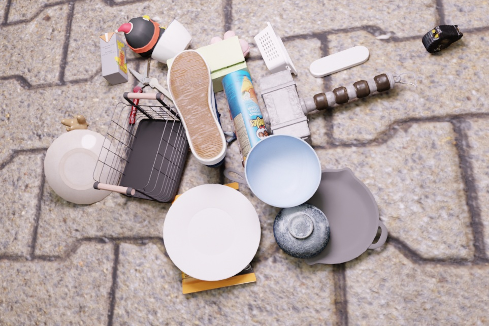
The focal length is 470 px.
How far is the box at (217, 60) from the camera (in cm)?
113.3
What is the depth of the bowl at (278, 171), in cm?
95.8
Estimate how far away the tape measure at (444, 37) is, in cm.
100.1
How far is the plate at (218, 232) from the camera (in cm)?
100.3
